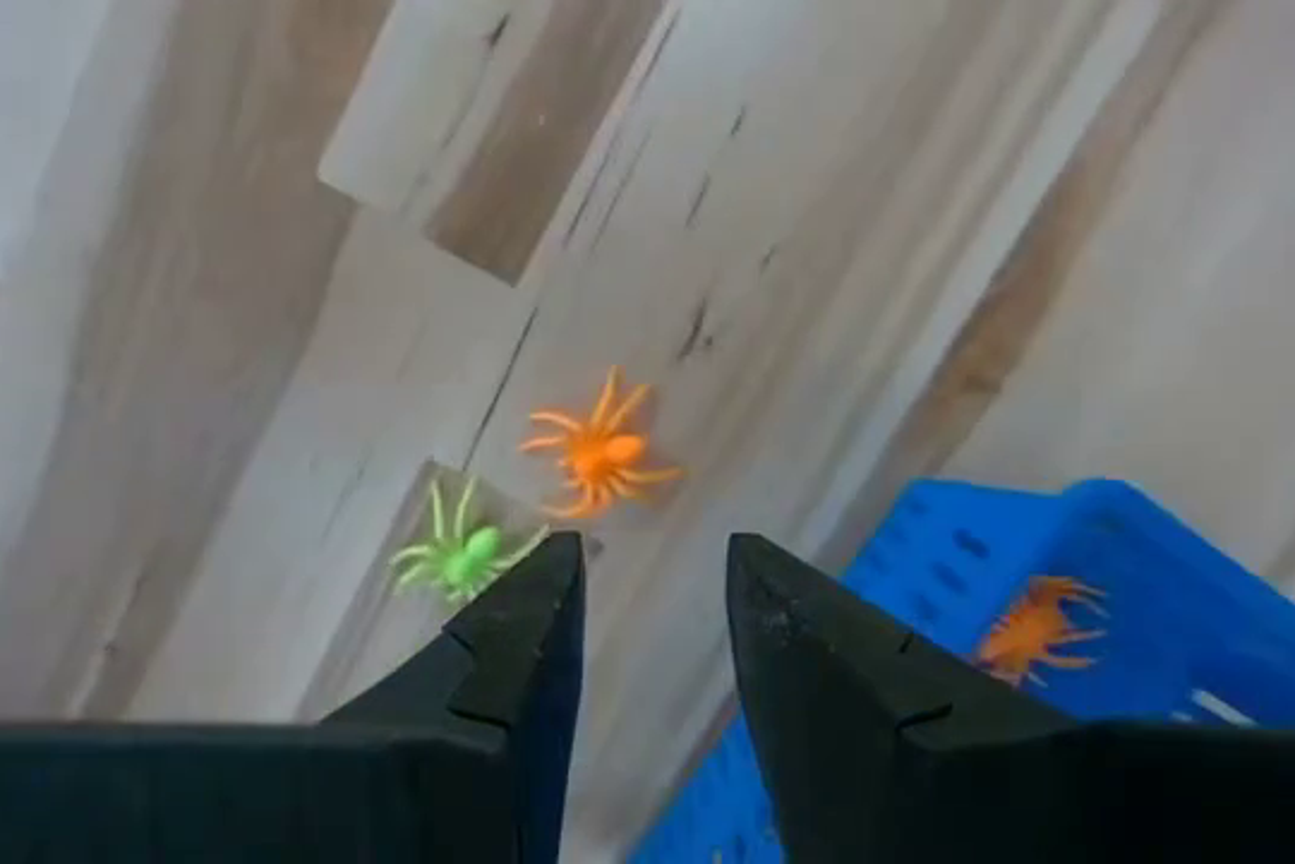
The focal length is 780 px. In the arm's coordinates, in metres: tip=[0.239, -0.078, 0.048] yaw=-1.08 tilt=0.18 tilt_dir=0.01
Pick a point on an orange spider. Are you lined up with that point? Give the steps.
Orange spider: pixel (593, 450)
Spot straight below the gripper: (618, 474)
Gap right in the picture ≈ -0.005 m
Gap up in the picture ≈ 0.005 m
Picture right, in the arm's axes = (cos(yaw), sin(yaw)) = (cos(-1.08), sin(-1.08)) = (0.471, -0.882)
Picture up, in the arm's axes = (-sin(yaw), cos(yaw)) = (0.882, 0.471)
Move = gap right × picture right + gap up × picture up = -0.005 × (0.471, -0.882) + 0.005 × (0.882, 0.471) = (0.002, 0.007) m
New position = tip + move = (0.239, -0.078) + (0.002, 0.007) = (0.241, -0.071) m
Distance to move = √(0.002² + 0.007²) = 0.007 m
Lined up (within 0.02 m)? 0.007 < 0.02, so yes
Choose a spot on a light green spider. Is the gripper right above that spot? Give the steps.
Light green spider: pixel (449, 558)
Spot straight below the gripper: (618, 474)
Gap right in the picture ≈ -0.037 m
Gap up in the picture ≈ -0.019 m
Picture right, in the arm's axes = (cos(yaw), sin(yaw)) = (cos(-1.08), sin(-1.08)) = (0.471, -0.882)
Picture up, in the arm's axes = (-sin(yaw), cos(yaw)) = (0.882, 0.471)
Move = gap right × picture right + gap up × picture up = -0.037 × (0.471, -0.882) + (-0.019) × (0.882, 0.471) = (-0.034, 0.024) m
New position = tip + move = (0.239, -0.078) + (-0.034, 0.024) = (0.205, -0.054) m
Distance to move = √((-0.034)² + 0.024²) = 0.042 m
Lined up (within 0.02 m)? 0.042 ≥ 0.02, so no
